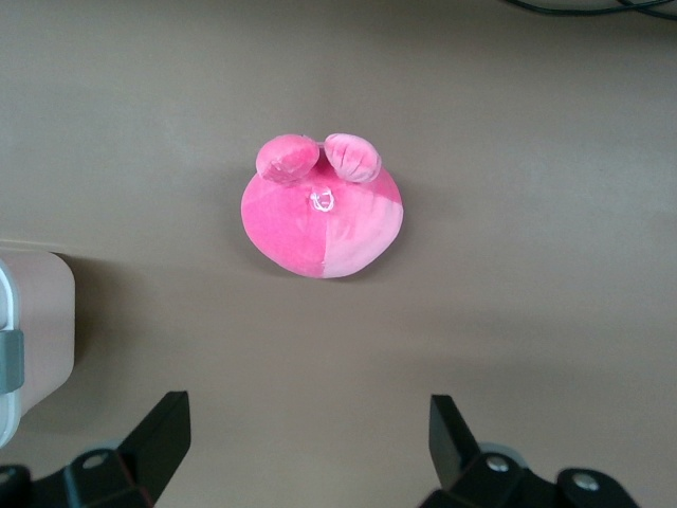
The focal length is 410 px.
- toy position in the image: (323, 217)
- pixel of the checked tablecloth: not found
